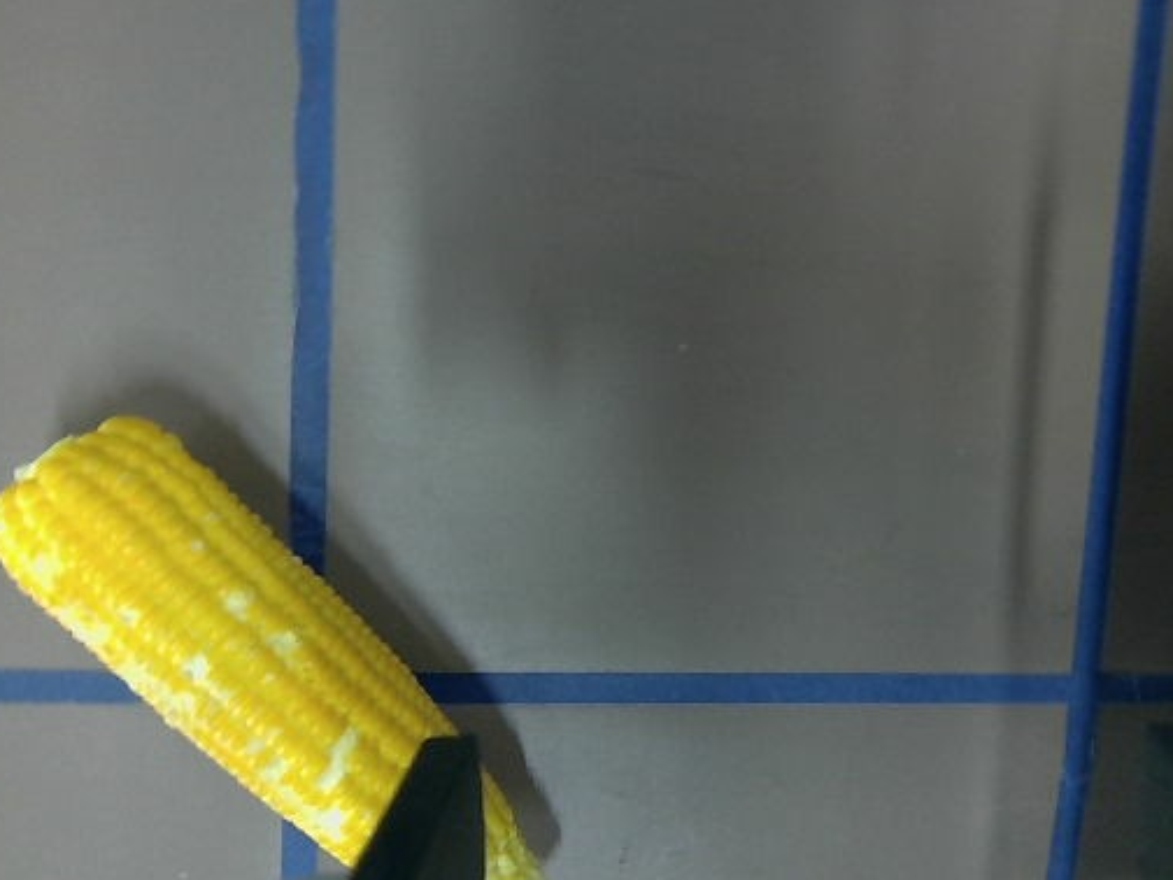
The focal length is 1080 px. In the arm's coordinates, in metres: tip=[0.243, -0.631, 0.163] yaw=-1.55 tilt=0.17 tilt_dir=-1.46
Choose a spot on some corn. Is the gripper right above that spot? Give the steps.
Corn: at (224, 669)
Where the gripper would land: (669, 510)
Error right in the image ≈ -0.114 m
Error up in the image ≈ -0.022 m
Image right, in the arm's axes = (cos(yaw), sin(yaw)) = (cos(-1.55), sin(-1.55)) = (0.021, -1.000)
Image up, in the arm's axes = (-sin(yaw), cos(yaw)) = (1.000, 0.021)
Move = error right · image right + error up · image up = -0.114 · (0.021, -1.000) + (-0.022) · (1.000, 0.021) = (-0.024, 0.114) m
Target = tip + move = (0.243, -0.631) + (-0.024, 0.114) = (0.219, -0.517) m
Length of the move = √((-0.024)² + 0.114²) = 0.116 m
Lined up (within 0.02 m)? 0.116 ≥ 0.02, so no
